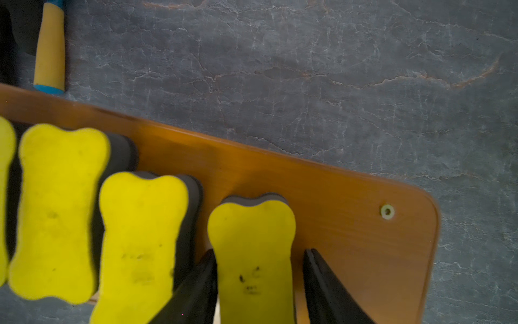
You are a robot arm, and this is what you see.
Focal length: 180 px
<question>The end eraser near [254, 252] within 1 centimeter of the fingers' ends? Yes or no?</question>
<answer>no</answer>
